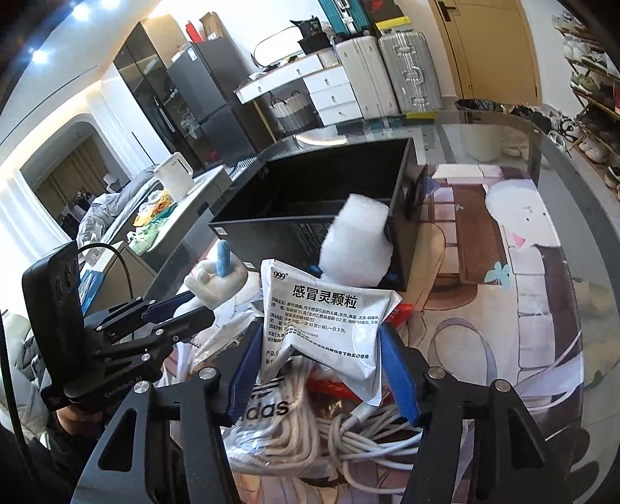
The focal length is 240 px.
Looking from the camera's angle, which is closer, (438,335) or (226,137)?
(438,335)

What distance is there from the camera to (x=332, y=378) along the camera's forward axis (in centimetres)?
13.4

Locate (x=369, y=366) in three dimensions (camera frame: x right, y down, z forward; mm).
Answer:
(24, 49, 112)

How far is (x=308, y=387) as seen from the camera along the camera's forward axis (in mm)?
137

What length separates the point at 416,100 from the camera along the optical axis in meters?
1.305

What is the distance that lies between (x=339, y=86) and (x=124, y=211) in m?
1.922

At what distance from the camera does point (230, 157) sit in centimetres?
224.4

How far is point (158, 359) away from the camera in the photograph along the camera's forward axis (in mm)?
123

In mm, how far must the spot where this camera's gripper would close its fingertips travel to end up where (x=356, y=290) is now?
31

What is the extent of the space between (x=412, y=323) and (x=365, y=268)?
62 mm

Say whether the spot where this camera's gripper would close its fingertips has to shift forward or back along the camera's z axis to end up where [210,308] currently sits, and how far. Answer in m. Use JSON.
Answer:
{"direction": "forward", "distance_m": 0.046}

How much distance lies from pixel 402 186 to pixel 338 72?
1844 millimetres

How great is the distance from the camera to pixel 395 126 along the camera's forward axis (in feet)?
1.460

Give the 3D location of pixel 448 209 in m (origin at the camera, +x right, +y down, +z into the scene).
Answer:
(0.129, -0.060, 0.211)

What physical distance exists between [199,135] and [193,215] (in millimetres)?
1946

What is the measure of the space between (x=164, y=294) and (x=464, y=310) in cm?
38.9

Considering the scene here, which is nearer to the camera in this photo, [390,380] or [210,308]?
[390,380]

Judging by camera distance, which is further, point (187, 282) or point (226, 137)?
point (226, 137)

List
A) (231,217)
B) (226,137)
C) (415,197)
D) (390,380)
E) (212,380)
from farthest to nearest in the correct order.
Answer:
(226,137), (231,217), (415,197), (390,380), (212,380)

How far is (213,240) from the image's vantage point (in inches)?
13.69

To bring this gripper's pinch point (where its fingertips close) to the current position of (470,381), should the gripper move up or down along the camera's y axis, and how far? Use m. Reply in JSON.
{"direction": "down", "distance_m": 0.034}

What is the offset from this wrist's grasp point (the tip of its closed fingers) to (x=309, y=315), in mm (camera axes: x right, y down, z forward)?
(-8, -11, 1)

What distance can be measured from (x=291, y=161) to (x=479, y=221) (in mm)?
212

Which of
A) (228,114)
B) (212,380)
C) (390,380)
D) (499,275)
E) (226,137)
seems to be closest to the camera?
(212,380)

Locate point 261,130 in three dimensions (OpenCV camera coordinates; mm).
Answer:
(-604, -1383, 2042)

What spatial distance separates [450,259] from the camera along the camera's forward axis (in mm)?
177

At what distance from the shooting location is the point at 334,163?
237mm
